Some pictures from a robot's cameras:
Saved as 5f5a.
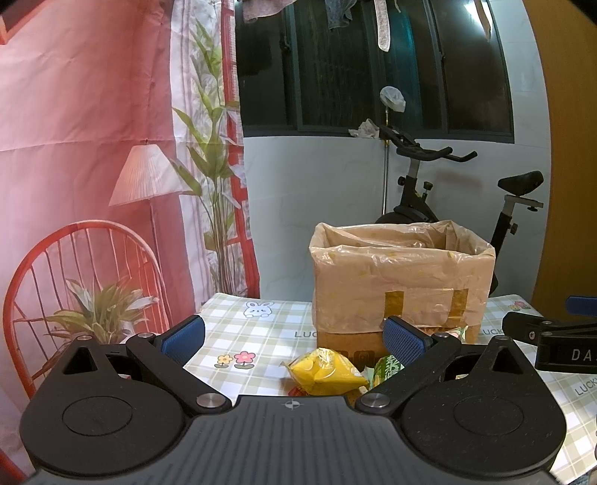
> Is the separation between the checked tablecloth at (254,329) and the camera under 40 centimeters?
No.
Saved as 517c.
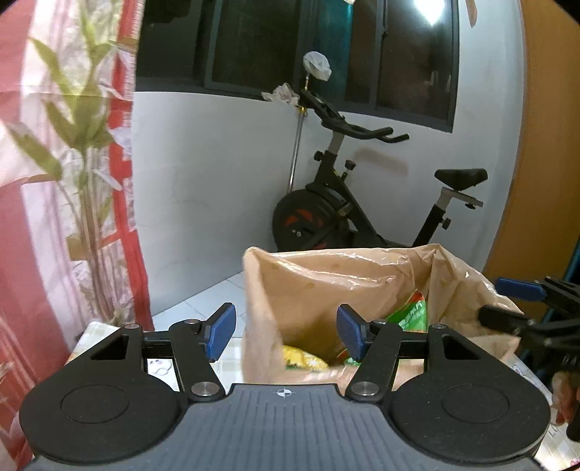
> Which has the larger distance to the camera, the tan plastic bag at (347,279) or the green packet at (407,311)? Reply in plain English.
Of the pair the tan plastic bag at (347,279) and the green packet at (407,311), the one farther out is the tan plastic bag.
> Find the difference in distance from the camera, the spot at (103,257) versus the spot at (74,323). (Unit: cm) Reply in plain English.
The depth of the spot at (103,257) minus the depth of the spot at (74,323) comes out to 11.8 centimeters.
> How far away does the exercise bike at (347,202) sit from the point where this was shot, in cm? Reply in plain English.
The depth of the exercise bike at (347,202) is 128.4 centimeters.
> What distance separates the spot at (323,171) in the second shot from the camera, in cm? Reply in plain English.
The range from the camera to the spot at (323,171) in the second shot is 130.3 centimeters.
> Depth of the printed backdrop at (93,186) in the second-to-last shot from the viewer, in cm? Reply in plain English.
The z-distance from the camera to the printed backdrop at (93,186) in the second-to-last shot is 39.6 centimeters.
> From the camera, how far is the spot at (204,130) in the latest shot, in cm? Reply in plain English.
Along the camera's viewing axis, the spot at (204,130) in the latest shot is 107.7 centimeters out.
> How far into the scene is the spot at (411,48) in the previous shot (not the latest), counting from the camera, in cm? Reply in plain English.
The camera is separated from the spot at (411,48) in the previous shot (not the latest) by 154.9 centimeters.
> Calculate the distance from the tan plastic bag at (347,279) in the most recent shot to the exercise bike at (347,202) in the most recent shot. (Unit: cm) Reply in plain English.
Taking depth into account, the tan plastic bag at (347,279) in the most recent shot and the exercise bike at (347,202) in the most recent shot are 99.0 centimeters apart.
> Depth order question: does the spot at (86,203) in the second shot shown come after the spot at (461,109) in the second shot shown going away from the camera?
No.
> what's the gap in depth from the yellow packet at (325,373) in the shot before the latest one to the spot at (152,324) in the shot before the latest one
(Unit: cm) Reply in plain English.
Relative to the camera, the spot at (152,324) in the shot before the latest one is deeper than the yellow packet at (325,373) in the shot before the latest one by 20.6 centimeters.
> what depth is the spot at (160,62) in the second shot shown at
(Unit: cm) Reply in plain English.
Looking through the camera, the spot at (160,62) in the second shot shown is about 91.8 centimeters away.
